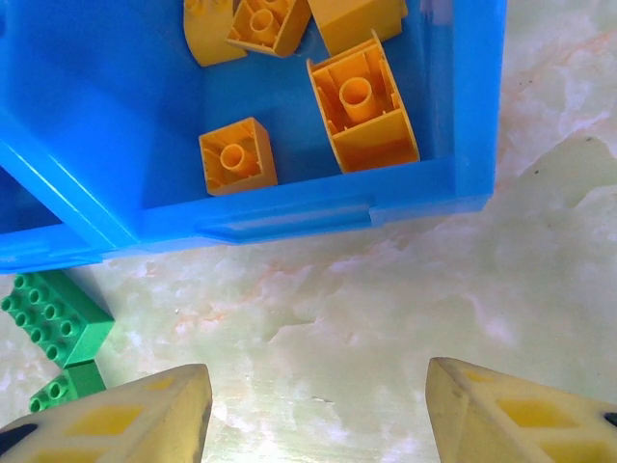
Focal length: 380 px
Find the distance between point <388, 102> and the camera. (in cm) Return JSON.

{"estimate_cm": 15.7}

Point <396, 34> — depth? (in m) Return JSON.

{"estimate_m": 0.192}

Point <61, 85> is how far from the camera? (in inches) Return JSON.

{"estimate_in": 5.3}

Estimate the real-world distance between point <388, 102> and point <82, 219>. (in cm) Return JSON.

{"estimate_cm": 13.5}

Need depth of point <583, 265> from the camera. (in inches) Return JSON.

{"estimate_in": 6.2}

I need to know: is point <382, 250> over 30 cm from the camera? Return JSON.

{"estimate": false}

